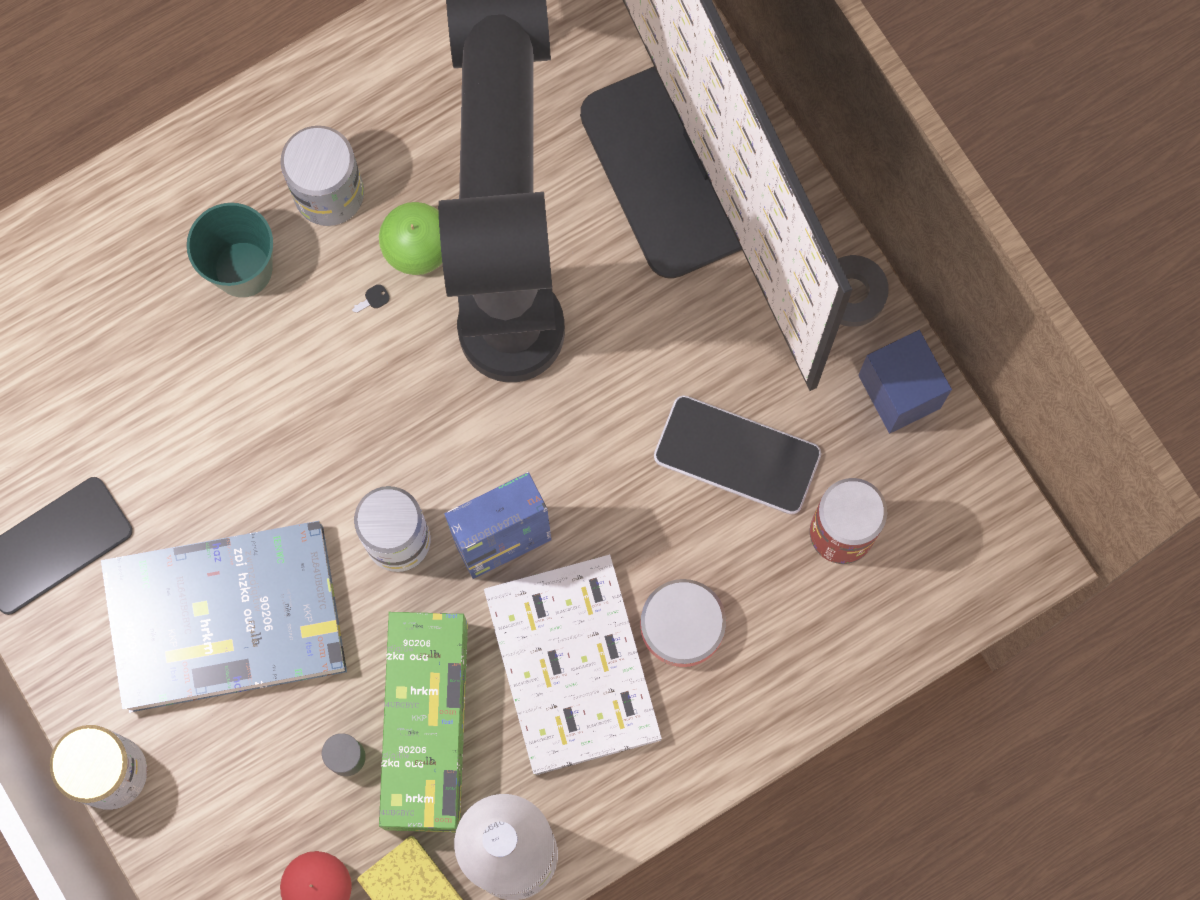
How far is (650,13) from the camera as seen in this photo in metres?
2.361

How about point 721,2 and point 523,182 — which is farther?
point 721,2

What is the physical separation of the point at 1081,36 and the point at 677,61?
1.234m

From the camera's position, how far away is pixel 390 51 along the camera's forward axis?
2562 millimetres

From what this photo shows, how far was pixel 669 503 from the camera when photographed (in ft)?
8.070

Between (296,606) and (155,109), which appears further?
(155,109)

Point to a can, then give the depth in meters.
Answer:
(392, 528), 2.332 meters

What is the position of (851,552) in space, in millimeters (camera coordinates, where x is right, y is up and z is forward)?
(247, -101, 2373)

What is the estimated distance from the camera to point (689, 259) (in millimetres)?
2503

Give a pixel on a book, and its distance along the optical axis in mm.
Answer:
(223, 616), 2402 mm

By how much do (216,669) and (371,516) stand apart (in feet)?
0.748

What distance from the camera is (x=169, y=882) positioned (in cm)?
238.2

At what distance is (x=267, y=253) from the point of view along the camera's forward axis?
2.496 meters

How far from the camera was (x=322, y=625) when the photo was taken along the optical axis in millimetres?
2400

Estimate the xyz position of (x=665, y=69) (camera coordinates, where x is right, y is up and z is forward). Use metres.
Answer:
(0.065, 0.380, 2.411)

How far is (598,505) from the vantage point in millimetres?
2460

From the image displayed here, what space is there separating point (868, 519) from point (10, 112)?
5.227ft

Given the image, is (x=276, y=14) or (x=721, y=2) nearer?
(x=721, y=2)

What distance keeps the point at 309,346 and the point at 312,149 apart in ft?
0.681
